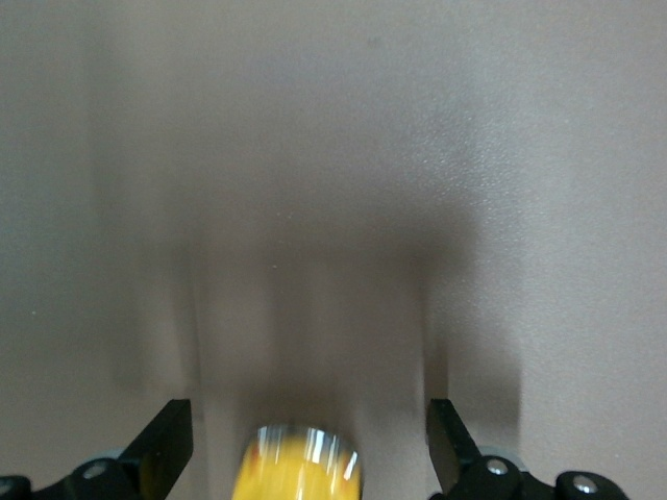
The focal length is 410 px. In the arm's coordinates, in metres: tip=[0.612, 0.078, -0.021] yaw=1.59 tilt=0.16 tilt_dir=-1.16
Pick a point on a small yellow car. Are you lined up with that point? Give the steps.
Small yellow car: pixel (290, 463)
Where the gripper would land: (311, 407)
Offset right in the image: about -0.002 m
Offset up in the image: about -0.008 m
Image right, in the arm's axes = (cos(yaw), sin(yaw)) = (cos(1.59), sin(1.59)) = (-0.019, 1.000)
Image up, in the arm's axes = (-sin(yaw), cos(yaw)) = (-1.000, -0.019)
Move = offset right * image right + offset up * image up = -0.002 * (-0.019, 1.000) + (-0.008) * (-1.000, -0.019) = (0.008, -0.002) m
Target = tip + move = (0.612, 0.078) + (0.008, -0.002) = (0.620, 0.076) m
Distance to move = sqrt(0.008^2 + (-0.002)^2) = 0.008 m
Lined up (within 0.02 m)? 0.008 < 0.02, so yes
